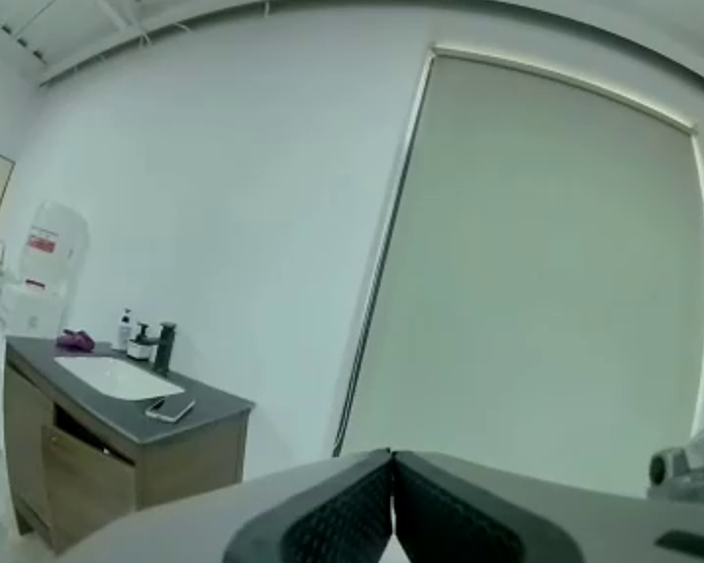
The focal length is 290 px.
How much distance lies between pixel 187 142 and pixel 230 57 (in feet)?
1.904

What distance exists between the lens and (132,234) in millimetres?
1271

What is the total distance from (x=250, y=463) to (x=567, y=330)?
129.7 centimetres

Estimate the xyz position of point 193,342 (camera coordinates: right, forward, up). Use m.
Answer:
(-0.612, 1.071, -0.224)

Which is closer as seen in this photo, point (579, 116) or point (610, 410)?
point (610, 410)

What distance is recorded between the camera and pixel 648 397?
82.0 cm

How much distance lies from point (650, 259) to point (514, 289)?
27.40 inches

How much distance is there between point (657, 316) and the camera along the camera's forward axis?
87.8 centimetres

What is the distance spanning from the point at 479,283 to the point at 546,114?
94.2 centimetres

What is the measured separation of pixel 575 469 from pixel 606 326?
59.7 centimetres

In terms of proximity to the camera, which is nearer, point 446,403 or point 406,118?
point 446,403

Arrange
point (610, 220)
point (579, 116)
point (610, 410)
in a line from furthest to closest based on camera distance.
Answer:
point (579, 116)
point (610, 220)
point (610, 410)

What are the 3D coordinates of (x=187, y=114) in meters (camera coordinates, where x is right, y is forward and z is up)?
(-0.864, 1.372, 0.865)

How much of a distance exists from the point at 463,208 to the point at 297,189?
2.191 feet

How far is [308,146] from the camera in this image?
3.753 ft

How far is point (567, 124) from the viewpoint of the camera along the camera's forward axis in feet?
3.718

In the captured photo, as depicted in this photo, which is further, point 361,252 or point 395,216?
point 395,216

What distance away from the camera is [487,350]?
102.0 centimetres

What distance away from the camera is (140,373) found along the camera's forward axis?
911 mm

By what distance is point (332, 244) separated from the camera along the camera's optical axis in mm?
1030

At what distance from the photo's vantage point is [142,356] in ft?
3.478

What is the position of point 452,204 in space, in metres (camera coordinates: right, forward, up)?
(0.408, 1.171, 0.324)

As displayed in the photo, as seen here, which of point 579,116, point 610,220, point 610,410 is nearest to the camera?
point 610,410
